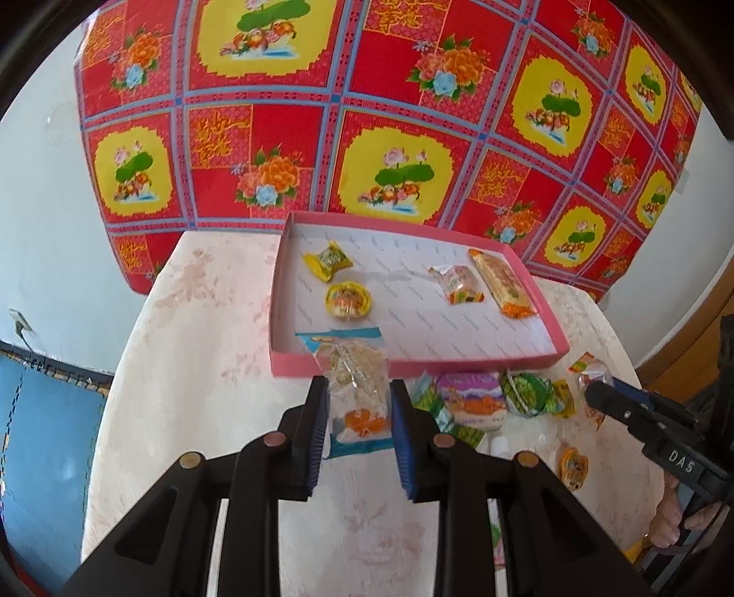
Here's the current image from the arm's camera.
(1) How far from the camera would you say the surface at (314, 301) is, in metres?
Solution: 0.241 metres
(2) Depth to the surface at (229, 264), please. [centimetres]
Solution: 25.2 centimetres
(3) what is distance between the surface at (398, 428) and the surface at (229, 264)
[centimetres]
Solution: 23.0 centimetres
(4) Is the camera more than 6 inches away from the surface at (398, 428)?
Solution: no
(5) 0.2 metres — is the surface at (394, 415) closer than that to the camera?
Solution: yes
